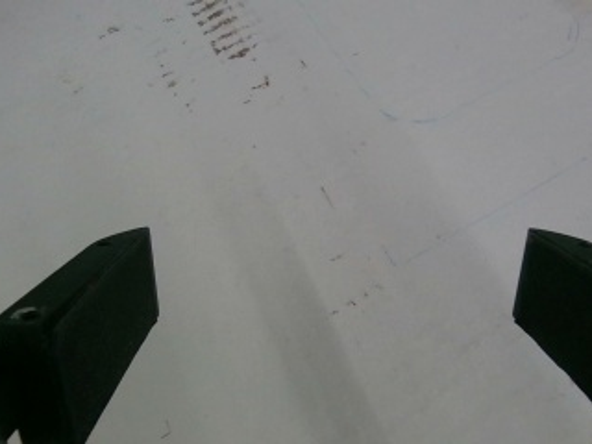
the white sheet @ (276, 185) depth - 255 mm
pixel (169, 121) vs pixel (467, 269) closest - Pixel (467, 269)
the white sheet @ (276, 185)–pixel (461, 113) distance - 136 mm
